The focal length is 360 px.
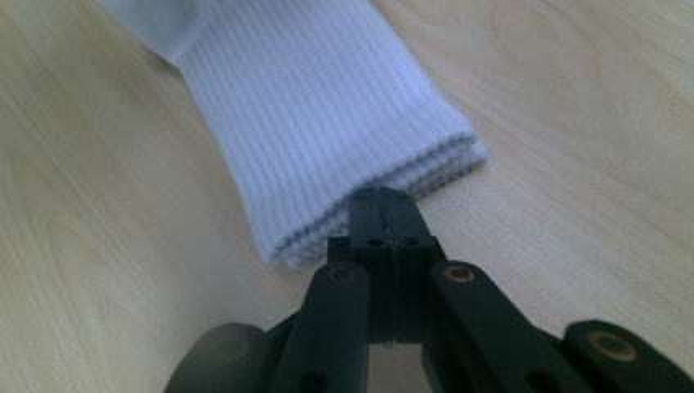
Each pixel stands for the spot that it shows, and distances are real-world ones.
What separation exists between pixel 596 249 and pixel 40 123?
0.738 feet

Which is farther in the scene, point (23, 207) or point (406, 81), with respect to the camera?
point (23, 207)

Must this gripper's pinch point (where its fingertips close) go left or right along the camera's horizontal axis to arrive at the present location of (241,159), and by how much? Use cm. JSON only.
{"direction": "left", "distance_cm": 4.2}

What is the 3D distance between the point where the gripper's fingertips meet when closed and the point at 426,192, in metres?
0.020

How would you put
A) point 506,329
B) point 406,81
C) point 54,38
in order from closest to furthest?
point 506,329, point 406,81, point 54,38

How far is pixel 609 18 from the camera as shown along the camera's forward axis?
117mm

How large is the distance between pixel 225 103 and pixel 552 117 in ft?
0.363

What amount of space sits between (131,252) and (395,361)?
0.105 meters

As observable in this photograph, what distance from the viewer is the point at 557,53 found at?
119 millimetres

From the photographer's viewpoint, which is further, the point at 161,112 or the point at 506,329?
the point at 161,112

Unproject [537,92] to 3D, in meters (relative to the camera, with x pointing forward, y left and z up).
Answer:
(0.117, -0.063, 0.034)

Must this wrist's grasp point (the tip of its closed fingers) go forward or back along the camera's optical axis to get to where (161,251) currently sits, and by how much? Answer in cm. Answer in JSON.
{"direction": "forward", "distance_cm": 2.1}

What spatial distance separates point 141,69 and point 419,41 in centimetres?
11.9

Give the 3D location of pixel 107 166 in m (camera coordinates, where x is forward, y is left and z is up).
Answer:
(0.147, 0.099, 0.012)

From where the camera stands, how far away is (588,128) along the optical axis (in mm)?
112

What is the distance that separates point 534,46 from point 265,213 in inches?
4.15

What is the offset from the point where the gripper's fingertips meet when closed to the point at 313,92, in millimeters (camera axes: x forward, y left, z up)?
(1, 19, 40)

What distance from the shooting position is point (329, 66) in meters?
0.114

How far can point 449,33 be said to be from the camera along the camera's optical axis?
12.8cm

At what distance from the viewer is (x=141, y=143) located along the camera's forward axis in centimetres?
14.6

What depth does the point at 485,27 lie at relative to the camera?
0.126 metres

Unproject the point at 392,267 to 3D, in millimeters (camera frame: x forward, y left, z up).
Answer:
(69, -9, -14)

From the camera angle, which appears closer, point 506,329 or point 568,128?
point 506,329

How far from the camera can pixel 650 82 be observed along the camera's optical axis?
11.1 cm

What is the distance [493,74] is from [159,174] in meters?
0.130

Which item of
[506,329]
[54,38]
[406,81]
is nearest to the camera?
[506,329]

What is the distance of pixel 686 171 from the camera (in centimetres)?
10.4
